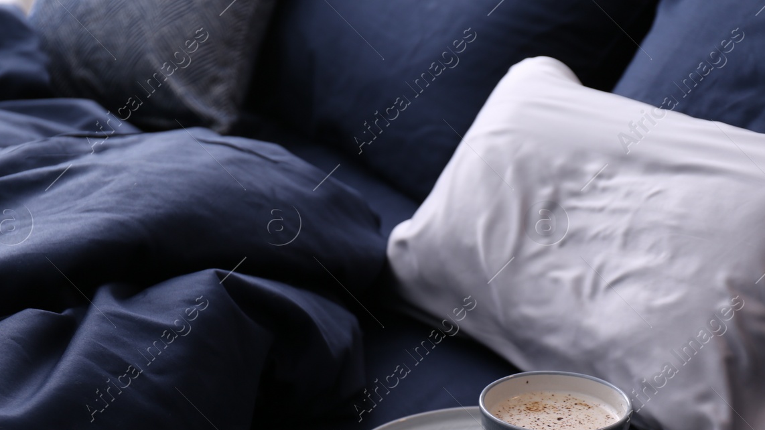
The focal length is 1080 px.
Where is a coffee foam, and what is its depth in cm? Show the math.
Pixel: (555, 412)
Endpoints: (492, 409), (619, 417)
Size in the image = √((619 − 492)² + (417 − 409)²) = 127 px
Physical size ≈ 8.8 cm
Depth = focal length × physical size ÷ size in the image = 1080 × 8.8 ÷ 127 = 74.8 cm
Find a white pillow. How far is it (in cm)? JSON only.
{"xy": [653, 254], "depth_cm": 87.1}
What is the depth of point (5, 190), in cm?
95.4
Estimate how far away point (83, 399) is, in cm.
72.2
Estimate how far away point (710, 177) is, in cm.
86.2
